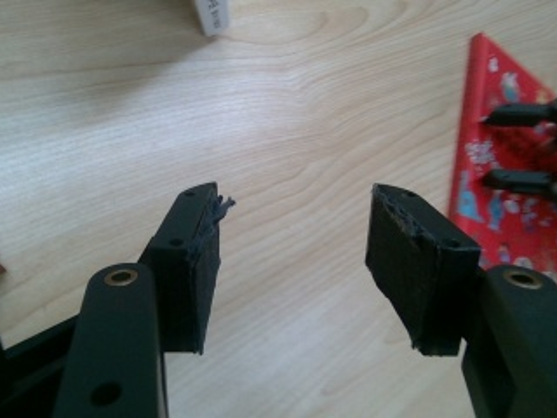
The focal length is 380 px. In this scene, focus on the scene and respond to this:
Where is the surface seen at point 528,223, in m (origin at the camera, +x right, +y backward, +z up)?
(0.221, -0.346, -0.013)

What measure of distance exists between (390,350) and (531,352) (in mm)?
224

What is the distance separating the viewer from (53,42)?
0.178 meters

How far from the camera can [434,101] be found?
0.320 m

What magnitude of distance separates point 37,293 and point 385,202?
0.509 ft

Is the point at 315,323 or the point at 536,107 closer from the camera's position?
the point at 315,323

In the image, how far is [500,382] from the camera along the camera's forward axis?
0.068 m

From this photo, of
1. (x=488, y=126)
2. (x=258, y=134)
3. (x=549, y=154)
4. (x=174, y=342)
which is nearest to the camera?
(x=174, y=342)

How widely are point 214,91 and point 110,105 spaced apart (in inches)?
2.36

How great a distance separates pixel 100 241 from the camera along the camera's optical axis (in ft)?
0.586

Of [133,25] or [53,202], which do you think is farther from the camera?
[133,25]

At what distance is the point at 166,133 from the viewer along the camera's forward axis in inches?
7.94

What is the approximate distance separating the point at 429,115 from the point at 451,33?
0.304 feet

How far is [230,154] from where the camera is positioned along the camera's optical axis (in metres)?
0.220

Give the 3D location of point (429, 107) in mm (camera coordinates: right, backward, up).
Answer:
(123, -316, 83)

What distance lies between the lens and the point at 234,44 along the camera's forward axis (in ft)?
0.754

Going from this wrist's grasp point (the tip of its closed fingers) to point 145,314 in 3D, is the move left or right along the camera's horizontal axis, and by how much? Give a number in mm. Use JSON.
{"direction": "left", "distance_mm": 25}

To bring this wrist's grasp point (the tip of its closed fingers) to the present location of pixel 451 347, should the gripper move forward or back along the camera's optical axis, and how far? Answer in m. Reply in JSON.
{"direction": "back", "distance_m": 0.030}

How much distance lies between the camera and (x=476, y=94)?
0.333 metres

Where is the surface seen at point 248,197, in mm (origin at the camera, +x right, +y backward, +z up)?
(-18, -222, 7)

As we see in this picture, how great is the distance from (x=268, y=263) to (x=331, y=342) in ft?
0.217

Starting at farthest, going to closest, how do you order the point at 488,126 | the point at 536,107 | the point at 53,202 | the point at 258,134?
the point at 488,126 > the point at 536,107 > the point at 258,134 > the point at 53,202

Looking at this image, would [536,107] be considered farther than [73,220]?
Yes

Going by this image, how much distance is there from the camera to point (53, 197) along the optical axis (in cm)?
17.1

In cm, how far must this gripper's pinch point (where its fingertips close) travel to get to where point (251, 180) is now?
11.5

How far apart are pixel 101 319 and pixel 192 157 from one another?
0.157 m

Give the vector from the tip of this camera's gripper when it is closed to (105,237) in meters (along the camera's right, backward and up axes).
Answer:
(-0.088, -0.068, -0.012)
